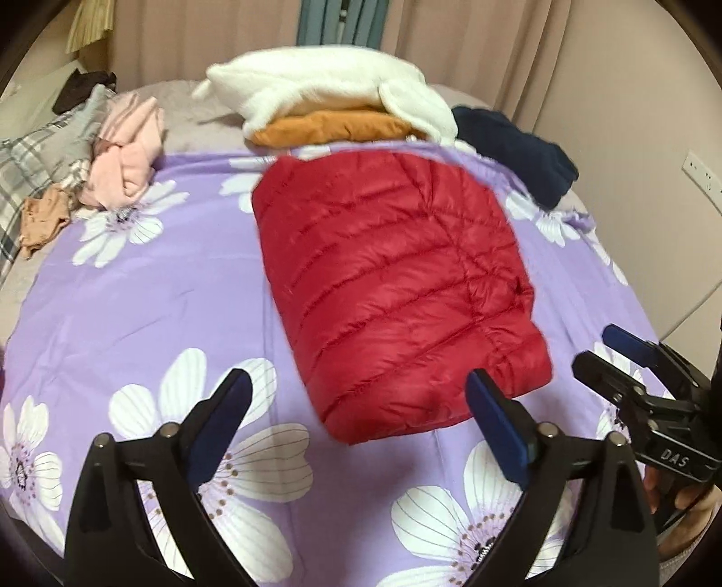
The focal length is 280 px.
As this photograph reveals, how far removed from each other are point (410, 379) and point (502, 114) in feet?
2.29

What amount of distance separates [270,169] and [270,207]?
60mm

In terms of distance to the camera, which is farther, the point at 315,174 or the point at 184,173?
the point at 184,173

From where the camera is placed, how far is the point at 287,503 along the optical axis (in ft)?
0.58

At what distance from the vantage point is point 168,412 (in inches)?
8.04

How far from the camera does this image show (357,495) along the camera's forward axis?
192mm

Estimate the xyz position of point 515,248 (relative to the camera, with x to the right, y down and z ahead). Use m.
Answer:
(0.148, -0.045, 0.234)

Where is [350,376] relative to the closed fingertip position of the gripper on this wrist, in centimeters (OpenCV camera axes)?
(-0.7, 1.5, 3.6)

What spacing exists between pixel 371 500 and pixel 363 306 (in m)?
0.17

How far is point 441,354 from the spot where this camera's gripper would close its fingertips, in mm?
64

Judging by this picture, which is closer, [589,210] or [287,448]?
[287,448]

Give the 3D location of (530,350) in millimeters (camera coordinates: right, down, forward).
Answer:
(130, 42, 182)

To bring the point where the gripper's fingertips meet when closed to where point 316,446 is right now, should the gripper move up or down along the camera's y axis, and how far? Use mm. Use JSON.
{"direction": "down", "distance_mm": 99}

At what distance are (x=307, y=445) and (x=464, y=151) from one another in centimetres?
58.4

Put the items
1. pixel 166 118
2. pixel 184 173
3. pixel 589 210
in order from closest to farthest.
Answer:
1. pixel 184 173
2. pixel 166 118
3. pixel 589 210

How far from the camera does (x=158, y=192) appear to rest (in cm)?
41.7

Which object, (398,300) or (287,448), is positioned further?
(287,448)

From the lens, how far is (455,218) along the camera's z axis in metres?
0.23

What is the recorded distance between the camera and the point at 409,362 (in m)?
0.17

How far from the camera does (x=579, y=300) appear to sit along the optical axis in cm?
38.7

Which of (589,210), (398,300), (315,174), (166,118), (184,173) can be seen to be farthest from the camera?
(589,210)

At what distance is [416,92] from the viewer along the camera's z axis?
1.589ft

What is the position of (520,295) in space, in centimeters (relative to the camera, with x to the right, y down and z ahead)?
(13.8, 0.0, 21.3)

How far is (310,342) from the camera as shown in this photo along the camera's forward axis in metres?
0.20

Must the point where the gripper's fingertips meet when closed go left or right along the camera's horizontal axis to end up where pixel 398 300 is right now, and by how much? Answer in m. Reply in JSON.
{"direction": "right", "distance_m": 0.025}

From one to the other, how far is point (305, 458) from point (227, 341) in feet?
0.47

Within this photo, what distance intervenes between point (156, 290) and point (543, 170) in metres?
0.76
